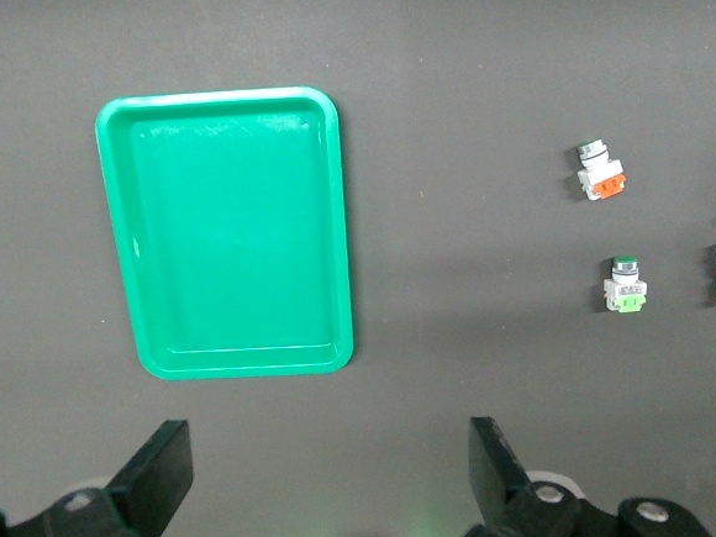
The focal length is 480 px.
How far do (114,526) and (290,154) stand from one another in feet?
1.589

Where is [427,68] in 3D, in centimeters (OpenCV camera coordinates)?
(7.6, -21.8, 51.9)

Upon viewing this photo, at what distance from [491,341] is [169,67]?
1.622ft

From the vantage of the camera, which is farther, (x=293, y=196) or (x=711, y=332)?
(x=711, y=332)

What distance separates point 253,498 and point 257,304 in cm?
28.9

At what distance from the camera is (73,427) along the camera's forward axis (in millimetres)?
642

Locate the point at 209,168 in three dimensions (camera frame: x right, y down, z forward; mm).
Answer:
(-170, -114, 548)

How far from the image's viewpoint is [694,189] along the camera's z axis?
1.801 ft

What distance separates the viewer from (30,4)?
509mm

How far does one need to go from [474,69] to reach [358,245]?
0.765ft

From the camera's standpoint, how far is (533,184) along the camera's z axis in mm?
550

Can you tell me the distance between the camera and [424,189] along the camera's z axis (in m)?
0.553

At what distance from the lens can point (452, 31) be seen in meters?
0.510

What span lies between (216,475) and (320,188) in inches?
16.60

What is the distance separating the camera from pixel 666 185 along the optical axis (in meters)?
0.548

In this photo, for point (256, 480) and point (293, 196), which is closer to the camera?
point (293, 196)

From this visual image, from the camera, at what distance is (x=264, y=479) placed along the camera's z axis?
25.93 inches

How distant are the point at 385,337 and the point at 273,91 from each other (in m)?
0.315

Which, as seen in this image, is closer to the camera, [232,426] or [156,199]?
[156,199]

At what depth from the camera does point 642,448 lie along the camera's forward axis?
0.638 metres

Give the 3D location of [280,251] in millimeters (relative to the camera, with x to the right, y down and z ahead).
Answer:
(-92, -21, 572)
